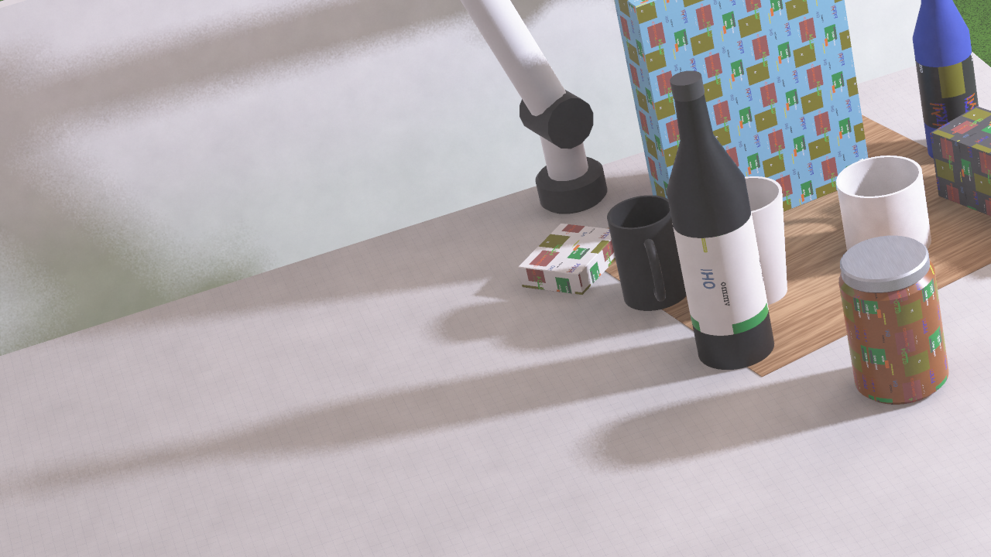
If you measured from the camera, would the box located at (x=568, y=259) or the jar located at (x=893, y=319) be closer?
the jar
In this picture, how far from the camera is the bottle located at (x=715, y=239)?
2.45 m
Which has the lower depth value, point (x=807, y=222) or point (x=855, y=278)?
point (x=855, y=278)
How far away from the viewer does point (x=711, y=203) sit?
2.43 m
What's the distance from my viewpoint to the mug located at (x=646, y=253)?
2.61 m
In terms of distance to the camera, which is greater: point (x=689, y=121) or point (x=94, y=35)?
point (x=94, y=35)
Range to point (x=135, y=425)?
2.66 m
